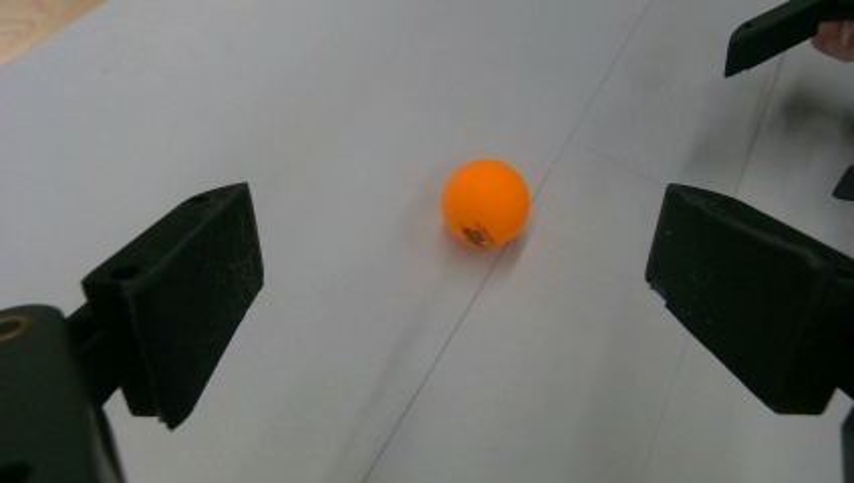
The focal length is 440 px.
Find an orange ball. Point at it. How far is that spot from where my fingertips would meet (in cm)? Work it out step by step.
Where the fingertips would meet: pixel (446, 222), depth ~ 10.8 cm
Orange ball: pixel (484, 196), depth ~ 18.4 cm
Ahead = object depth - fingertip depth = 18.4 - 10.8 = 7.6 cm
Right of the fingertips ~ 1.9 cm
Down from the fingertips ~ -1.5 cm
Distance = sqrt(ahead**2 + right**2 + down**2) = sqrt(7.6**2 + 1.9**2 + (-1.5)**2) = 8.0 cm
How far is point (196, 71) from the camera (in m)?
0.26
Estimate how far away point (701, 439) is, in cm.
17.8
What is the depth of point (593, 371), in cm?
18.9
